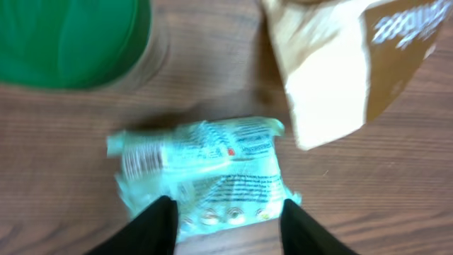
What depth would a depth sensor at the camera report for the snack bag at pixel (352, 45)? I'd say 0.119 metres.
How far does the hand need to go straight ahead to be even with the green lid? Still 0.010 metres.
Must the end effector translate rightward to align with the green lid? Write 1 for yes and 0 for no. 0
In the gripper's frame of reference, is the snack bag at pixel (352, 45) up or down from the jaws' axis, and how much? Moving 0.058 metres up aligns it.
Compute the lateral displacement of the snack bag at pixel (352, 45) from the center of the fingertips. 0.066 metres to the right, approximately.
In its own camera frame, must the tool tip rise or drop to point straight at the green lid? Up, in the camera frame.
